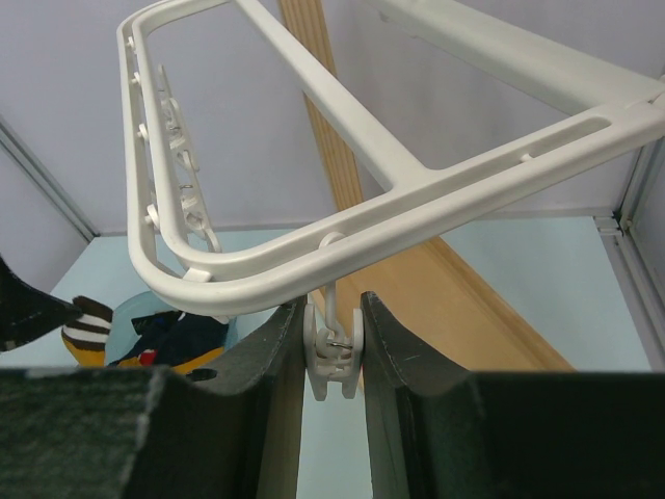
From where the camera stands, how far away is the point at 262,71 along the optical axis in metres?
0.649

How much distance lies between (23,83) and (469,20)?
855 millimetres

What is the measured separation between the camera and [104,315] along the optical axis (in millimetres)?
510

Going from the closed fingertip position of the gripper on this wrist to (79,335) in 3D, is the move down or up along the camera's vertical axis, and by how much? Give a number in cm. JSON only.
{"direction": "down", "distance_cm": 8.3}

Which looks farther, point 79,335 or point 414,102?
point 414,102

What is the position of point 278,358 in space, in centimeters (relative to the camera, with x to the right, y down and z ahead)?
(-1.2, 2.2, 8.6)

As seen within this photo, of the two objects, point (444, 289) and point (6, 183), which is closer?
point (444, 289)

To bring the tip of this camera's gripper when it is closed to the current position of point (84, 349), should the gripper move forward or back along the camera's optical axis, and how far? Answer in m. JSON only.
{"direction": "forward", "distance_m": 0.343}

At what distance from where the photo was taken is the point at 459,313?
632mm

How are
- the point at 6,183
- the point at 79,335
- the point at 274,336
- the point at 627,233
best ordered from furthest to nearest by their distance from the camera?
the point at 6,183
the point at 627,233
the point at 79,335
the point at 274,336

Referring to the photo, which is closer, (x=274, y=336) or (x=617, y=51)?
(x=274, y=336)

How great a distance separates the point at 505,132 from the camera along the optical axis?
25.70 inches

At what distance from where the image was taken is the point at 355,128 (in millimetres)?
155

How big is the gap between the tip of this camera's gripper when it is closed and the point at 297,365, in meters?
0.043

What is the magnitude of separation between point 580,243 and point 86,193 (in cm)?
102.8

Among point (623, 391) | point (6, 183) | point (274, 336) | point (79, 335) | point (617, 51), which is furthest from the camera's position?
point (6, 183)

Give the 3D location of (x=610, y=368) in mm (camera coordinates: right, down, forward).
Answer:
(360, 152, 529)

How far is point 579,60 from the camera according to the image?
16.2cm

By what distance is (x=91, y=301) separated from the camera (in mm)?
500

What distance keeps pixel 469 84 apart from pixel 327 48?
0.791 feet

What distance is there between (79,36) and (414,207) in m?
0.771

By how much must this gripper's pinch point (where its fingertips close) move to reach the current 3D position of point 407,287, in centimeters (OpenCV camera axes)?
(12.1, 4.2, 53.9)

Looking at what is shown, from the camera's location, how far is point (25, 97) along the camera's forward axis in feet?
2.488

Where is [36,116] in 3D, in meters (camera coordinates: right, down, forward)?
(-0.591, -0.267, 0.790)

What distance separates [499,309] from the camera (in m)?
0.581

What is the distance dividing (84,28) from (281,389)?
30.99 inches

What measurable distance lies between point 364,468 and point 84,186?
84.4cm
